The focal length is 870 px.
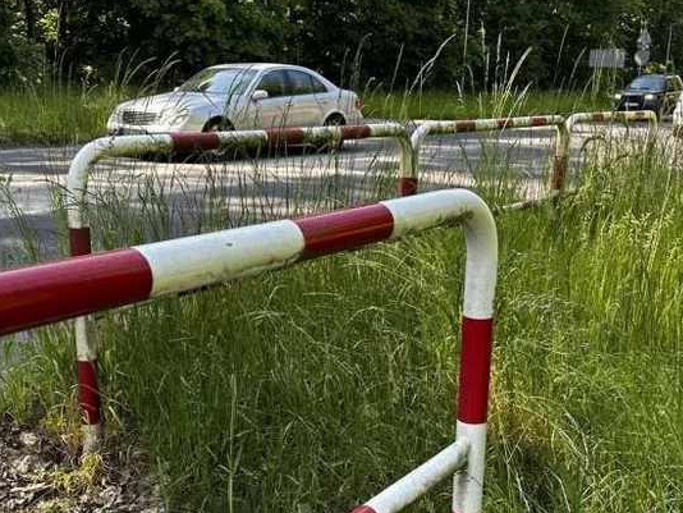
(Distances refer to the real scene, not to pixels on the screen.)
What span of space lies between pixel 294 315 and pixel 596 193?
2.70 m

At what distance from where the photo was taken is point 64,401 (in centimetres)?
352

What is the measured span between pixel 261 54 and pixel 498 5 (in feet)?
44.1

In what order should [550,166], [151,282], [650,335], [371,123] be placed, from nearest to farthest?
[151,282] → [650,335] → [371,123] → [550,166]

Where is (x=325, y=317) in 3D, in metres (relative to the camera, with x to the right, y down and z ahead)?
(-0.06, 0.25, 3.47)

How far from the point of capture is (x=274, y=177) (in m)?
3.85

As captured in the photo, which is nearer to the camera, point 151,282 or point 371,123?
point 151,282

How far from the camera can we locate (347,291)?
3668mm

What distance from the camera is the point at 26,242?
3.87 m

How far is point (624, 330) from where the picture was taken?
3.70 metres

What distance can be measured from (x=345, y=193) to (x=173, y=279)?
2895mm

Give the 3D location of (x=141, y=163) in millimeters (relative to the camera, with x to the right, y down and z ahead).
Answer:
(-860, -397, 3823)

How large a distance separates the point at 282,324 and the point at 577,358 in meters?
1.15

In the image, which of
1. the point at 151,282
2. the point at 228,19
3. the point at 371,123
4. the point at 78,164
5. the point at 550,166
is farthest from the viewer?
the point at 228,19

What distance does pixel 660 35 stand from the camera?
3870cm

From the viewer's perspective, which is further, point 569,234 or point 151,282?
point 569,234

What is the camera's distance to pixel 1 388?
12.5 ft

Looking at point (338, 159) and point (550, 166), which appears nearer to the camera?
point (338, 159)

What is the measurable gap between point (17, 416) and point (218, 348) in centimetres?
108

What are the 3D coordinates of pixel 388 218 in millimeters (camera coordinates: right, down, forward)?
(93, -75, 1744)

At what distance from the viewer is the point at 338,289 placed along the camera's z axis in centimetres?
363

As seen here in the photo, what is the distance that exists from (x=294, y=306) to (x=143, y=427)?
2.43ft

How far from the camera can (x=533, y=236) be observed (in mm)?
4590
